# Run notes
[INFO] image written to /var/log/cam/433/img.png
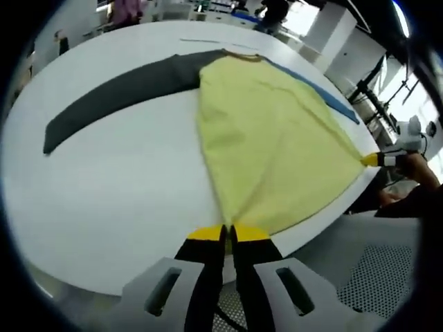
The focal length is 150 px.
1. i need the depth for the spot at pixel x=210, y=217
Relative to the camera, the spot at pixel x=210, y=217 sits at a depth of 0.128 m.
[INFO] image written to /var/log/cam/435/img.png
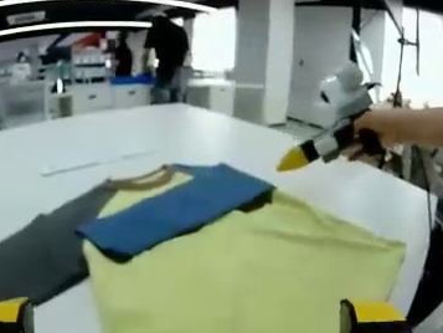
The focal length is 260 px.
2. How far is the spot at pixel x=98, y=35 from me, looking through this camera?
The z-distance from the camera to the spot at pixel x=98, y=35 is 5.059 m.
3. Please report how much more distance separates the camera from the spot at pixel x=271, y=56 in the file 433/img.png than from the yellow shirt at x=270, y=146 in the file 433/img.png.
The range offset of the spot at pixel x=271, y=56 in the file 433/img.png beyond the yellow shirt at x=270, y=146 in the file 433/img.png is 0.236 m.
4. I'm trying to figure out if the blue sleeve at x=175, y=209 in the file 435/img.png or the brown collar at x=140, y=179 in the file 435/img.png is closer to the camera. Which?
Between the blue sleeve at x=175, y=209 in the file 435/img.png and the brown collar at x=140, y=179 in the file 435/img.png, the one closer to the camera is the blue sleeve.
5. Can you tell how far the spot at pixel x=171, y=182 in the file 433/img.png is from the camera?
The distance between the lens and the spot at pixel x=171, y=182 in the file 433/img.png is 0.132 m.
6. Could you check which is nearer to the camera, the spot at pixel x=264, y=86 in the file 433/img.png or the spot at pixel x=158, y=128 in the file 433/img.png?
The nearer to the camera, of the spot at pixel x=264, y=86 in the file 433/img.png and the spot at pixel x=158, y=128 in the file 433/img.png, is the spot at pixel x=158, y=128 in the file 433/img.png.
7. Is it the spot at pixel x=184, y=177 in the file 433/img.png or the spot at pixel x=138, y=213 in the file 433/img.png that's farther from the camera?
Looking at the spot at pixel x=184, y=177 in the file 433/img.png and the spot at pixel x=138, y=213 in the file 433/img.png, the one further back is the spot at pixel x=184, y=177 in the file 433/img.png.
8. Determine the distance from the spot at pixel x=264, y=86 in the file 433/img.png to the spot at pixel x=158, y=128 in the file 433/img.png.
The 3D distance between the spot at pixel x=264, y=86 in the file 433/img.png and the spot at pixel x=158, y=128 in the file 433/img.png comes to 0.212 m.
